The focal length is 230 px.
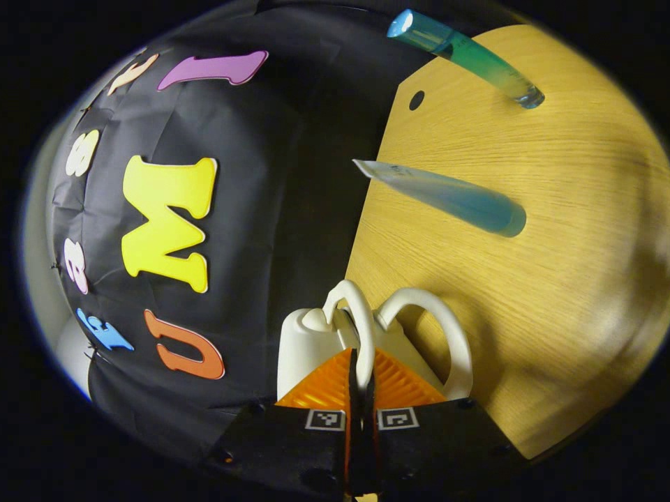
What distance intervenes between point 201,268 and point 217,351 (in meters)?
0.301

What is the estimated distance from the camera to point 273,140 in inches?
15.98

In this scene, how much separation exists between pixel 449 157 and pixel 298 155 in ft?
1.061

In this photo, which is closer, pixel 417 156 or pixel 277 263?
pixel 417 156

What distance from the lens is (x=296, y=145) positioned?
41.7 cm

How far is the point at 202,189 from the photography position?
1.365 ft

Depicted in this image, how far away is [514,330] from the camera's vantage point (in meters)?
0.098

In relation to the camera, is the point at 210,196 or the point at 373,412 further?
the point at 210,196

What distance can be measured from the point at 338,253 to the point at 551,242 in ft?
1.428

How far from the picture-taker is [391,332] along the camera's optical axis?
6.93 inches

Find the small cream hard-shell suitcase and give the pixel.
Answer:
(309, 348)

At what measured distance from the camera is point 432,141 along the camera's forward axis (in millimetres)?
235

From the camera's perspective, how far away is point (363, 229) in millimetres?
437

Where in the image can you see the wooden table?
(567, 230)

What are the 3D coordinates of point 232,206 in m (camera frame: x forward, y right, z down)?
(0.438, -0.225, -0.108)

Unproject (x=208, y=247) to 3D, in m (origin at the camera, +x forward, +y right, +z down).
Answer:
(0.455, -0.297, -0.009)

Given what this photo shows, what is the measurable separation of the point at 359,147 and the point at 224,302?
526mm

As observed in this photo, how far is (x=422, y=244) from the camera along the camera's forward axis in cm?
23.0

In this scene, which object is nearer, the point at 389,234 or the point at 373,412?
the point at 373,412
